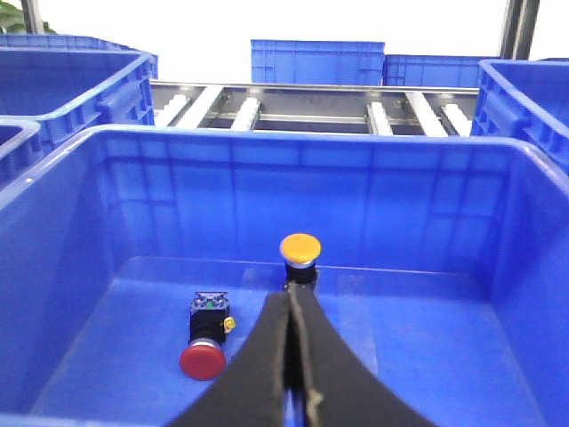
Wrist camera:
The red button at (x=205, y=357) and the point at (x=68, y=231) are 16cm apart.
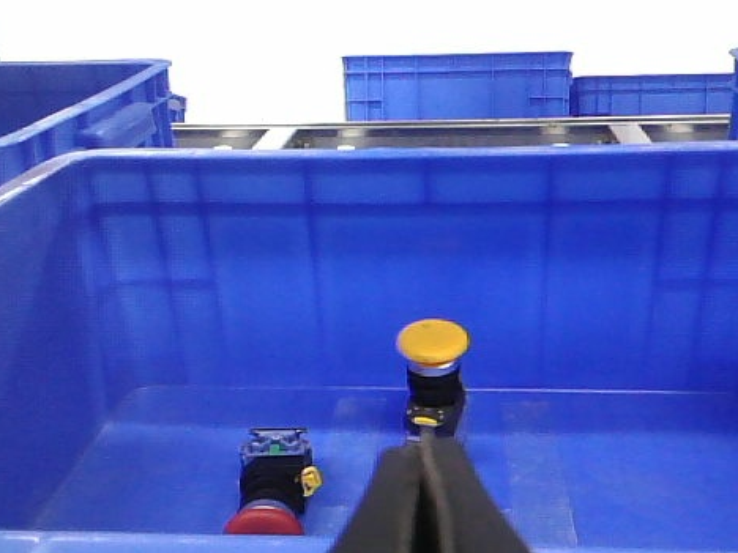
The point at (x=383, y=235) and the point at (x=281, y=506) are 17cm apart.
